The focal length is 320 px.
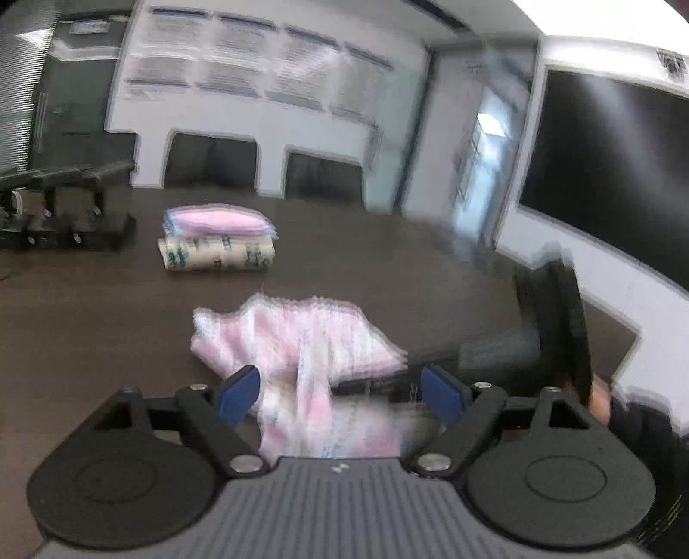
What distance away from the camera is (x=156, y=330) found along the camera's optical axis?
30.3cm

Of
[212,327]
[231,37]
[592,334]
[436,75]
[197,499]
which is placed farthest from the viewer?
[436,75]

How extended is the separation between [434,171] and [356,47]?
1712mm

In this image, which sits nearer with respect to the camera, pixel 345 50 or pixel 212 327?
pixel 212 327

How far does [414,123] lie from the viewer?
3483 mm

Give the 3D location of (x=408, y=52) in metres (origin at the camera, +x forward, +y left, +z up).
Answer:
(2.979, -0.779, 2.823)

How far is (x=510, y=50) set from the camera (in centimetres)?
222.4

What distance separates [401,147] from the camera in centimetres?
357.5

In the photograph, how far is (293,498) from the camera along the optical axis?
0.05 m

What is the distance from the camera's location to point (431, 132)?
3.50 meters

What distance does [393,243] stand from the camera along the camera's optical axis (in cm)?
88.8

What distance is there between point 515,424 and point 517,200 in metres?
2.90

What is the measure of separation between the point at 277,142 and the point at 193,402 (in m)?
3.30

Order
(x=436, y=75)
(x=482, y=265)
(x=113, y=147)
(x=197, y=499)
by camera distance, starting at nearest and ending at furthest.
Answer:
(x=197, y=499) → (x=482, y=265) → (x=113, y=147) → (x=436, y=75)

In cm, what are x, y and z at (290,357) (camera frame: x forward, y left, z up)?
(26.4, 4.3, -5.4)

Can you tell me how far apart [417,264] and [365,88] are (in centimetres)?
315.1

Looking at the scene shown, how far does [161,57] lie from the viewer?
2.02 metres

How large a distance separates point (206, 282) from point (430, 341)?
1.049 ft

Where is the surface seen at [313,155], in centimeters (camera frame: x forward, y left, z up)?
(175.7, 16.4, 79.7)

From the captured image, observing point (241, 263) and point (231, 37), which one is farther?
point (231, 37)

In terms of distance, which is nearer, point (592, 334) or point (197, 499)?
point (197, 499)

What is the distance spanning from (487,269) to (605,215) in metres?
1.71

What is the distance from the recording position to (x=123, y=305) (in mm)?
324
